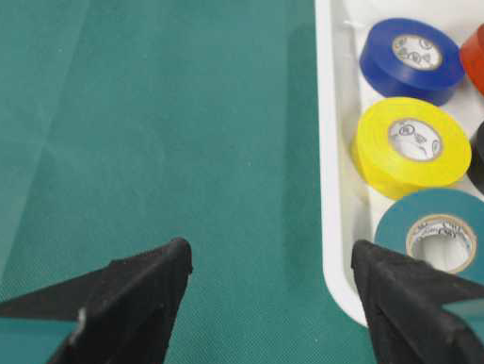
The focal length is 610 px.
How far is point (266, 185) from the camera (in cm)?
36.7
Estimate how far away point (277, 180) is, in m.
0.370
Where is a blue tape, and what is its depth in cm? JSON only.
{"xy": [417, 74], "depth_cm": 41.8}
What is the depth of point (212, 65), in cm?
41.2
